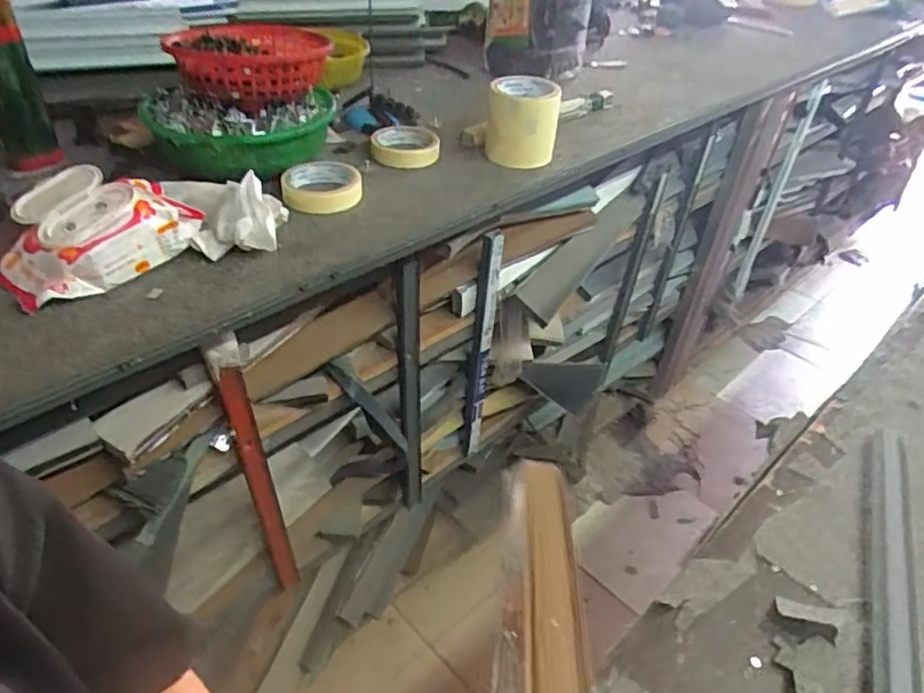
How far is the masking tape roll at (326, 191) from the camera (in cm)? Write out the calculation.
Edges: (280, 189), (362, 185)
Real span ~ 9.7 cm
Apparent span = sqrt((362 - 280)**2 + (189 - 185)**2) = 82 px
Focal length ~ 640 px
Depth = focal length * real span / apparent span = 640 * 9.7 / 82 = 75.7 cm
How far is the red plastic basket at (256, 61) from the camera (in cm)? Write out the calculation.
Edges: (161, 46), (332, 46)
Real span ~ 19.7 cm
Apparent span = 332 - 161 = 171 px
Depth = focal length * real span / apparent span = 640 * 19.7 / 171 = 73.7 cm
